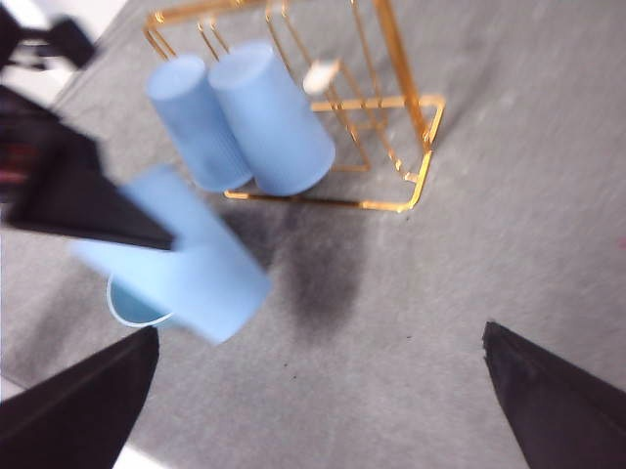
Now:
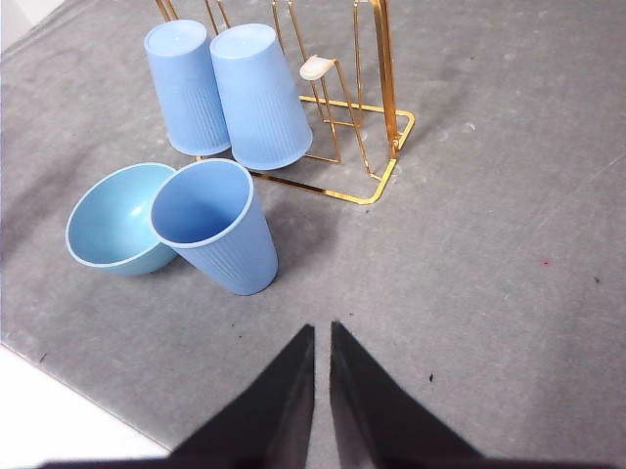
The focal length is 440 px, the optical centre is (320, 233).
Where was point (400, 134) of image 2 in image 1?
[429, 126]
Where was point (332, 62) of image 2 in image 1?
[335, 68]
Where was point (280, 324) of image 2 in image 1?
[334, 358]
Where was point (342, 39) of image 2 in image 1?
[350, 36]
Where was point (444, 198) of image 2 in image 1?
[492, 188]
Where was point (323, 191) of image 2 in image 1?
[356, 203]
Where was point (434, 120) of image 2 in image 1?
[466, 101]
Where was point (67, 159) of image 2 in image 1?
hidden
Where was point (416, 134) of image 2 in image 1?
[448, 121]
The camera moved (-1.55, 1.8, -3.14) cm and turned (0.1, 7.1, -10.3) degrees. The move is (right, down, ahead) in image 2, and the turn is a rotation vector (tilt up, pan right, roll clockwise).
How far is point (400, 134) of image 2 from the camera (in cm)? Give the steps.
In image 1: (429, 126)
Lens distortion: small
Corrected for the turn = (429, 126) rotated by (-0.1, -7.1, 10.3) degrees = (390, 145)
Disparity in y = 145 - 134 = 11 px
Pixels from centre = 145 - 233 = -88 px
Depth = (focal length * move down - pixels from centre * move ahead) / disparity = (440 * 1.8 - (-88) * (-3.14)) / 11 = (792 - 276.32) / 11 = 515.68 / 11 = 46.9 cm
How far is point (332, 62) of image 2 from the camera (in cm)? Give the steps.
In image 1: (335, 68)
Lens distortion: small
Corrected for the turn = (335, 68) rotated by (-0.1, -7.1, 10.3) degrees = (310, 69)
Disparity in x = 310 - 332 = -22 px
Pixels from centre = 310 - 320 = -10 px
Depth = (focal length * move right - pixels from centre * move ahead) / disparity = (440 * (-1.55) - (-10) * (-3.14)) / (-22) = (-682 - 31.4) / (-22) = -713.4 / (-22) = 32.4 cm
